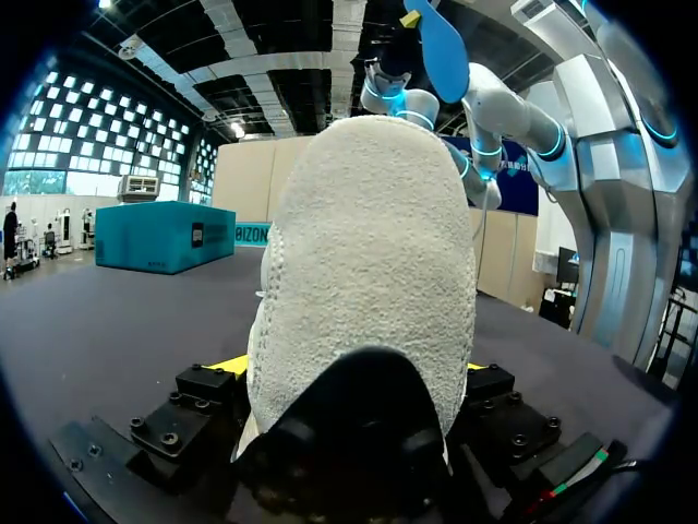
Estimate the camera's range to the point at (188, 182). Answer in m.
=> 5.932
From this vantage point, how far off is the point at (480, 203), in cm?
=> 57.4
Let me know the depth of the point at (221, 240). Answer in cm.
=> 58.8
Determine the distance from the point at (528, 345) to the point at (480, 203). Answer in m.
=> 0.509
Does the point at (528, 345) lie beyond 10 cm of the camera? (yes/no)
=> Yes
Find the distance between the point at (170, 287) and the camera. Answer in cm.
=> 27.6
